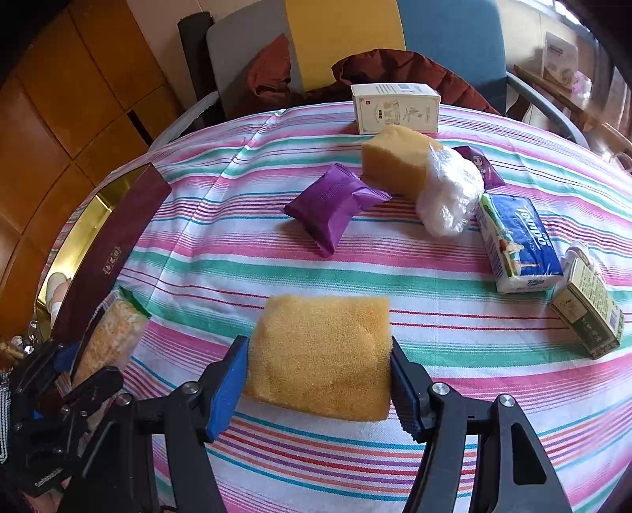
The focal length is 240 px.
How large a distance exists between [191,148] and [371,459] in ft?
1.53

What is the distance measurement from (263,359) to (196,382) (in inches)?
1.35

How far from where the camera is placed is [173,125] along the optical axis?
0.63m

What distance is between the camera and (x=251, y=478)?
0.10 meters

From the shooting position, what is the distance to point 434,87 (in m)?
0.33

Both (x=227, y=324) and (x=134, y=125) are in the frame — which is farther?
(x=134, y=125)

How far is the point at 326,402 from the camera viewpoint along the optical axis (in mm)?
91

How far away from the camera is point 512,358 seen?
0.10 m

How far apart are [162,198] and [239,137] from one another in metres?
0.15

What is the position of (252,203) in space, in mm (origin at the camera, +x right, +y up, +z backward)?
(-57, 68, -213)

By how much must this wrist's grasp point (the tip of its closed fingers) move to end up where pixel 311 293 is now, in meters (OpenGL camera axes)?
(-0.003, 0.026, -0.024)

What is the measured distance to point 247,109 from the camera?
1.868ft

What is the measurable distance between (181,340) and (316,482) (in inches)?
5.16

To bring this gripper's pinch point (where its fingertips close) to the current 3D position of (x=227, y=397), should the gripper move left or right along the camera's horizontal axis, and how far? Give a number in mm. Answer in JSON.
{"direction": "left", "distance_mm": 34}

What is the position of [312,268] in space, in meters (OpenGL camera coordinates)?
(-0.001, 0.005, -0.163)

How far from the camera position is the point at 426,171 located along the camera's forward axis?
0.15 meters

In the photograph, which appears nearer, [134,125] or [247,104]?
[247,104]

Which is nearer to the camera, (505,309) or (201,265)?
(505,309)

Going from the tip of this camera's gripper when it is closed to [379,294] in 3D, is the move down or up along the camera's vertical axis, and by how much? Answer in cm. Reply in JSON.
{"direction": "up", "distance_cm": 2.5}

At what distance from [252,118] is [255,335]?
393 mm

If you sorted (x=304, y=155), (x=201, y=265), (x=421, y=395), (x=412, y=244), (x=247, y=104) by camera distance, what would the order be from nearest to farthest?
(x=421, y=395) → (x=412, y=244) → (x=201, y=265) → (x=304, y=155) → (x=247, y=104)

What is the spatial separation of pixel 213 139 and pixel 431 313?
1.345 feet

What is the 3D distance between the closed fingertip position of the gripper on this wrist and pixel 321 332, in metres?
0.03

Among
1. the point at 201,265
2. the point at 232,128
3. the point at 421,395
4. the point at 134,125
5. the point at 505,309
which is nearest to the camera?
the point at 421,395

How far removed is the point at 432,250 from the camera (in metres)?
0.15

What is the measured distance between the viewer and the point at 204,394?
72 millimetres

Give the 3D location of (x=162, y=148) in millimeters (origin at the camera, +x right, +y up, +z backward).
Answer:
(-356, 298, -428)
